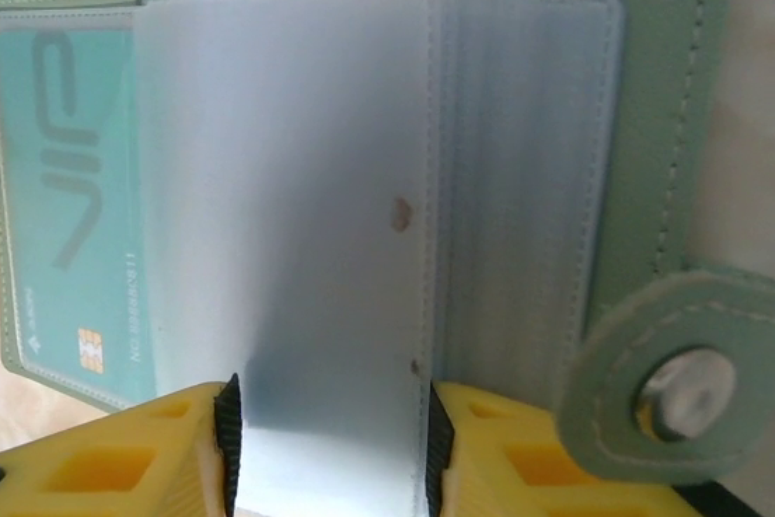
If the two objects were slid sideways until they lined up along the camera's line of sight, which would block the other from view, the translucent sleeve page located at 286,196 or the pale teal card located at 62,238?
the translucent sleeve page

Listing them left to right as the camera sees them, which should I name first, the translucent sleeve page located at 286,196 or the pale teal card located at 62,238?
the pale teal card

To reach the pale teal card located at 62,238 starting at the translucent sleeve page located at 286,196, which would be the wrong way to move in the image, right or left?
right

